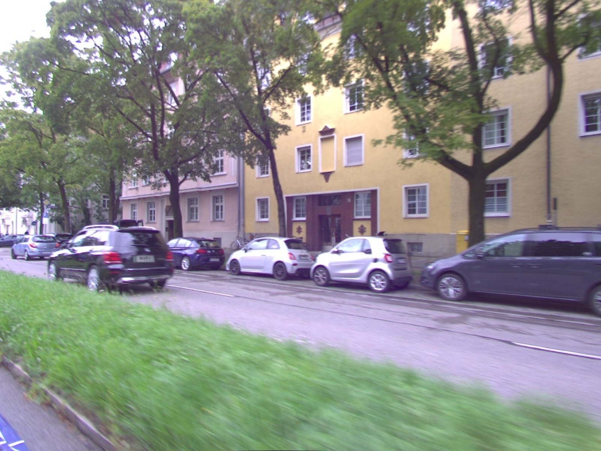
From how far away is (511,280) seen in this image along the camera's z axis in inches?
327

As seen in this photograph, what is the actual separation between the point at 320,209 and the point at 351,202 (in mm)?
2264

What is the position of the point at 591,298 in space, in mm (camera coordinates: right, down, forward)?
(5631, 1385, 7546)

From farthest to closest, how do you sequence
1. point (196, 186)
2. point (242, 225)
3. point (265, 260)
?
point (196, 186) > point (242, 225) > point (265, 260)

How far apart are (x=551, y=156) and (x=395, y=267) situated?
1056 centimetres

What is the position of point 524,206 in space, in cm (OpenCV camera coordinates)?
(968, -79, 1669)

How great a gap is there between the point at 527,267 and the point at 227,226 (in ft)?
75.9

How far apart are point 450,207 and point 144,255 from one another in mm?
15215

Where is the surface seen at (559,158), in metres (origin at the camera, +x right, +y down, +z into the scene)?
(10.66, -2.68, 16.01)

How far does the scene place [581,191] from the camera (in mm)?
15541

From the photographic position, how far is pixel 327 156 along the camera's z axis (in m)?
23.2

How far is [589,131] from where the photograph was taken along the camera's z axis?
15.6 metres

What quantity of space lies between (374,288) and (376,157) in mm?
11749

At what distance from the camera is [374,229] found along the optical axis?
836 inches

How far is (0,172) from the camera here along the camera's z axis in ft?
111

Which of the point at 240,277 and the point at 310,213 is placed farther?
the point at 310,213

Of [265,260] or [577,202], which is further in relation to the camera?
[577,202]

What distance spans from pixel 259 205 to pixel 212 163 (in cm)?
451

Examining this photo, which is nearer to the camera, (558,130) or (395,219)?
(558,130)

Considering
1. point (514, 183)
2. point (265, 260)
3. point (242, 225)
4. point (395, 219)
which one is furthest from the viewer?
point (242, 225)

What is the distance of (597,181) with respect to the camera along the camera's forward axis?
51.2ft

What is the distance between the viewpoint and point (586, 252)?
7797 millimetres

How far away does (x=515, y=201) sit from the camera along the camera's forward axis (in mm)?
16919
